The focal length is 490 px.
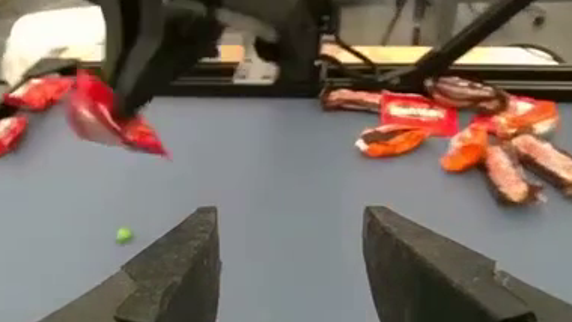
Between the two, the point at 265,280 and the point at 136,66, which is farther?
the point at 265,280

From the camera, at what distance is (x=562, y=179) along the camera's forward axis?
1.505ft

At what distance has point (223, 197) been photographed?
1.499 ft

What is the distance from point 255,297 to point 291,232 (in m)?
0.075

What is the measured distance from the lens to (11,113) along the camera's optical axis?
1.914ft

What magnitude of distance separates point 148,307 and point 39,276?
1.208 feet

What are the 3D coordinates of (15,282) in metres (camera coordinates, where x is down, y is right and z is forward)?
(0.096, -0.214, 0.371)

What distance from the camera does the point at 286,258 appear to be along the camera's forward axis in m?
0.395

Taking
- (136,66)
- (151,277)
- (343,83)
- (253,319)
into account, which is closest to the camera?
(151,277)

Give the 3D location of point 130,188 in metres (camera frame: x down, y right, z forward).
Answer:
(0.027, -0.153, 0.467)

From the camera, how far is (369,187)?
470 millimetres

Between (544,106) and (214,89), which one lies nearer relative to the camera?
(544,106)

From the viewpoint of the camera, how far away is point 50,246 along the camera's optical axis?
1.327ft

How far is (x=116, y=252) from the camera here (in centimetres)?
39.8

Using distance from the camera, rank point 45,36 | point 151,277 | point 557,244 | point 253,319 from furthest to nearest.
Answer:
point 45,36 → point 557,244 → point 253,319 → point 151,277

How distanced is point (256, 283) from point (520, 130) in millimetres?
326

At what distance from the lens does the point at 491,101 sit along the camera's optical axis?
1.873ft

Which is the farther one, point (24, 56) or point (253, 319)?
point (24, 56)

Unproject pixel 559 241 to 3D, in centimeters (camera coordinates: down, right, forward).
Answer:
(6.5, 22.1, 41.2)

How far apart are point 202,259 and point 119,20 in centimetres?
23.6

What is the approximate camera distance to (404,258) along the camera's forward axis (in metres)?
0.086

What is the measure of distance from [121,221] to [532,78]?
52.7cm

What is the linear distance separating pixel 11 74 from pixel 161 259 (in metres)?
1.782
